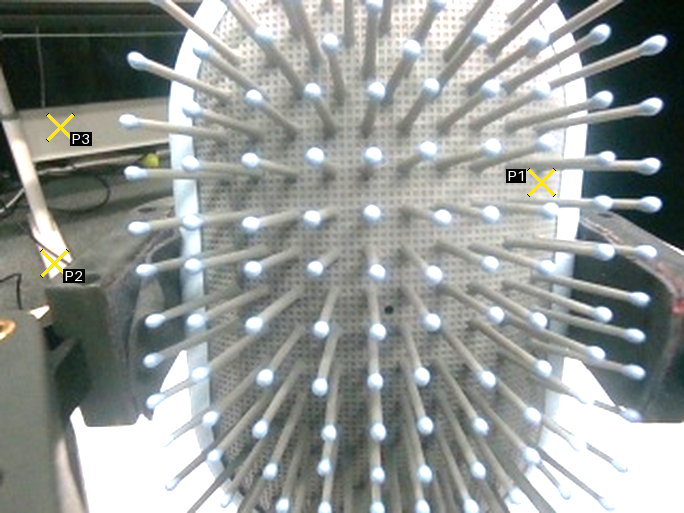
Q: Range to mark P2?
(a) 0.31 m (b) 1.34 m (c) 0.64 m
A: b
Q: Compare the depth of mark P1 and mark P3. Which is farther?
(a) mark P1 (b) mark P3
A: b
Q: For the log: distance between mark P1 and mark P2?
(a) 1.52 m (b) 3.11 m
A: a
